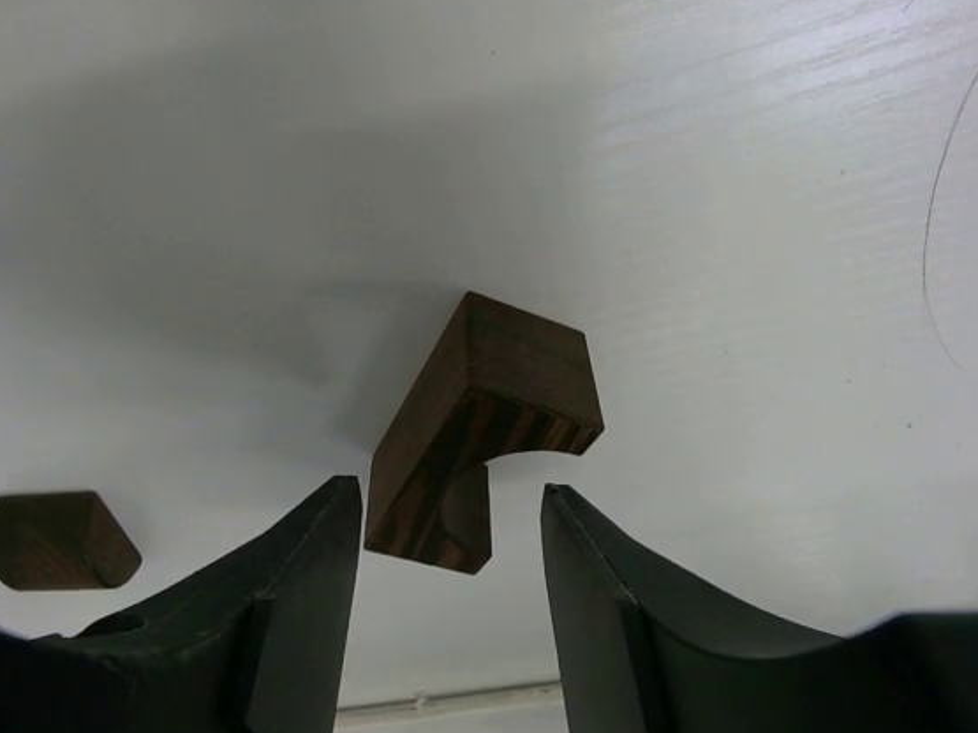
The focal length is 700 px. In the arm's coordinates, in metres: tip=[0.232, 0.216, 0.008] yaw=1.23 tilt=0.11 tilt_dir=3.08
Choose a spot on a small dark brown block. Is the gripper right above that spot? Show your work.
Small dark brown block: pixel (51, 543)
Spot straight below the gripper: (445, 495)
Offset right in the image ≈ -0.110 m
Offset up in the image ≈ -0.042 m
Image right, in the arm's axes = (cos(yaw), sin(yaw)) = (cos(1.23), sin(1.23)) = (0.334, 0.942)
Image up, in the arm's axes = (-sin(yaw), cos(yaw)) = (-0.942, 0.334)
Move = offset right × image right + offset up × image up = -0.110 × (0.334, 0.942) + (-0.042) × (-0.942, 0.334) = (0.003, -0.118) m
New position = tip + move = (0.232, 0.216) + (0.003, -0.118) = (0.235, 0.098) m
Distance to move = √(0.003² + (-0.118)²) = 0.118 m
Lined up (within 0.02 m)? 0.118 ≥ 0.02, so no
